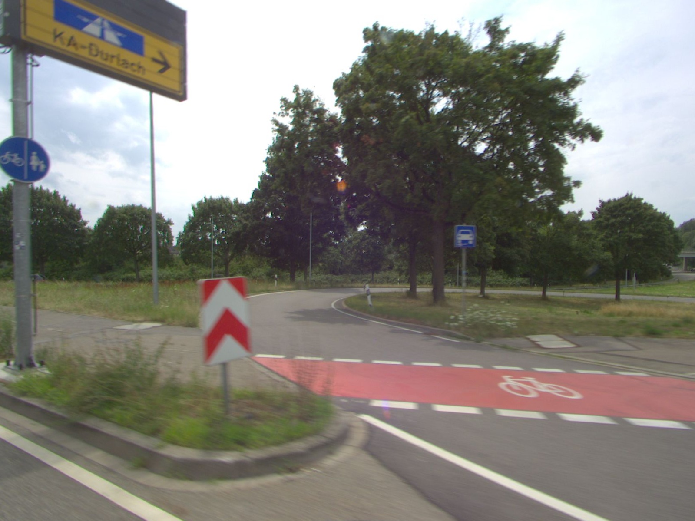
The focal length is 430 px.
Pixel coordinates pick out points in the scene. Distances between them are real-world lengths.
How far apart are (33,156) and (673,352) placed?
1188cm

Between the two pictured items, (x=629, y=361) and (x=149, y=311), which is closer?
(x=629, y=361)

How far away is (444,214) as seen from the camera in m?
19.7

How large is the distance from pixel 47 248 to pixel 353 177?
5509 centimetres

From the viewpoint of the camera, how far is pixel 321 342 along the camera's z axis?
31.7ft

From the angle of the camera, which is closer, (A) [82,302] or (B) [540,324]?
(B) [540,324]

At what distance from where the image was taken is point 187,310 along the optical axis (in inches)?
503

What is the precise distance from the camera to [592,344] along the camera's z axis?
981 centimetres

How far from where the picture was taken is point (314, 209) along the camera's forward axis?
19.9 m

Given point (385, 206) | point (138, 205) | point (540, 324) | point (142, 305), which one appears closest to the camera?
point (540, 324)

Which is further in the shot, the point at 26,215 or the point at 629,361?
the point at 26,215

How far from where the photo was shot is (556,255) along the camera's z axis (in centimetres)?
5135

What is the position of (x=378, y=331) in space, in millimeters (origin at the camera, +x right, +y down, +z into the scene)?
(891, 1942, 12003)

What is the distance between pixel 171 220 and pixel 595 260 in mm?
54987

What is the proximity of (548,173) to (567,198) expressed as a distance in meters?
4.50

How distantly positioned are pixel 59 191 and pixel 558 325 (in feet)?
201

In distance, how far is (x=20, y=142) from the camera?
5.97 meters

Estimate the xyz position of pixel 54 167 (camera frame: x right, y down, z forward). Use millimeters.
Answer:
(-4155, -1262, 6187)

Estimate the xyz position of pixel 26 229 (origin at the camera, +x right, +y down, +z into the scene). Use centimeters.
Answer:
(-3767, -342, 5108)

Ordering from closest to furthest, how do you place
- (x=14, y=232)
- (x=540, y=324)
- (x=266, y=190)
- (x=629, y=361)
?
(x=629, y=361)
(x=540, y=324)
(x=266, y=190)
(x=14, y=232)

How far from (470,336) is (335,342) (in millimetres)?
3872

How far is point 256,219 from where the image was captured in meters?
43.7

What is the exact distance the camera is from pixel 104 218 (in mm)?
55212
